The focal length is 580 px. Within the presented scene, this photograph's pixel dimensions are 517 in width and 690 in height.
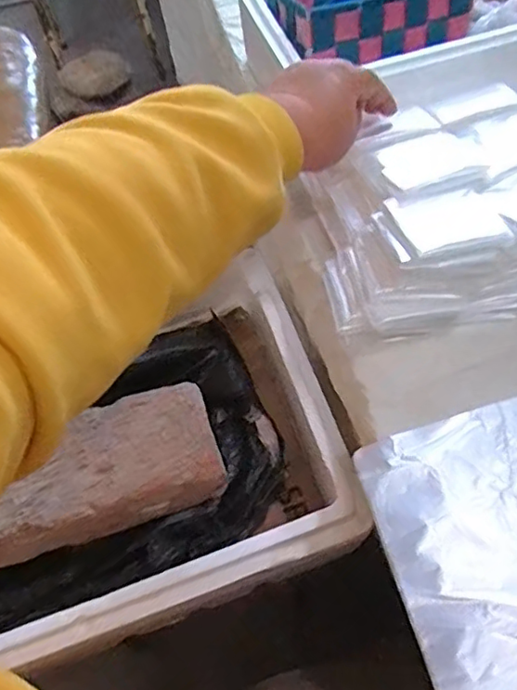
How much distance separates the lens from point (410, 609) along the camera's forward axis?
0.364 meters

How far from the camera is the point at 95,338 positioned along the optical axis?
0.274 metres

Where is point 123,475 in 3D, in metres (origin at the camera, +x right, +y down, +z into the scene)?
(-0.114, 0.112, 0.497)

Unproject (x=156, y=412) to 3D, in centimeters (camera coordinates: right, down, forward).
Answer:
(-9.4, 6.3, 53.8)

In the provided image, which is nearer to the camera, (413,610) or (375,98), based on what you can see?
(413,610)

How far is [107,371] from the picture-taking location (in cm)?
28.8

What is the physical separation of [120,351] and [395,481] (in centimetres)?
22.2

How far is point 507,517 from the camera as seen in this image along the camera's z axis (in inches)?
15.20

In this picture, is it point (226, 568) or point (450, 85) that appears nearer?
point (226, 568)

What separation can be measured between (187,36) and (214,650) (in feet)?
4.633

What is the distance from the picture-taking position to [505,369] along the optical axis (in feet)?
1.438

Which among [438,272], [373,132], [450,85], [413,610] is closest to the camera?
[413,610]

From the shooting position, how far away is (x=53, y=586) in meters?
0.499

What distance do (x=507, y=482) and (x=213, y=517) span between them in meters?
0.252

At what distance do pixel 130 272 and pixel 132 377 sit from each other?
306 millimetres

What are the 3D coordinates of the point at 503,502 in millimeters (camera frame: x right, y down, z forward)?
(172, 111, 392)

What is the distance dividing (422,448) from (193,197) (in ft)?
0.790

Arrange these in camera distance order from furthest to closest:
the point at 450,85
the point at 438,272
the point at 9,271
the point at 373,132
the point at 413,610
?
the point at 450,85 → the point at 373,132 → the point at 438,272 → the point at 413,610 → the point at 9,271

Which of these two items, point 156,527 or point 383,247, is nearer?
point 383,247

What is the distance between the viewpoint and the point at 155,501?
49.5cm

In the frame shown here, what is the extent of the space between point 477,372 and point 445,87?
282mm

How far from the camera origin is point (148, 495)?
0.490 meters

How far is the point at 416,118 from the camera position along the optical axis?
0.503m
